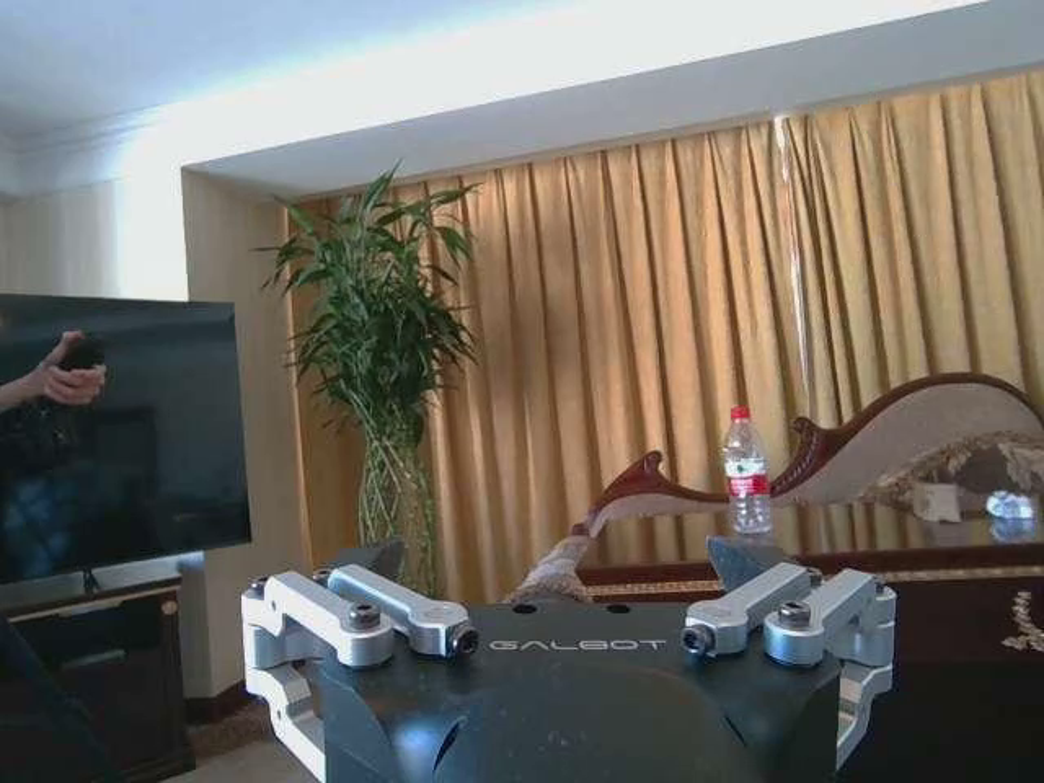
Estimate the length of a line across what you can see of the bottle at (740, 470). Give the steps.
Physical size ~ 6.6 cm
Endpoints: (725, 472), (767, 468)
Size in the image = sqrt((767 - 725)**2 + (472 - 468)**2) = 42 px
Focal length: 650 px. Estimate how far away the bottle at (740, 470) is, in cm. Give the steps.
Distance = focal length * physical size / size in the image = 650 * 6.6 / 42 = 102.1 cm
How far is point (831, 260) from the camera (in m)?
2.89
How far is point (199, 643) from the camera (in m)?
2.53
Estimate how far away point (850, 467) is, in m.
2.29
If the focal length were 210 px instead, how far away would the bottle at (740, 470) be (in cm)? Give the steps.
Distance = focal length * physical size / size in the image = 210 * 6.6 / 42 = 33.0 cm
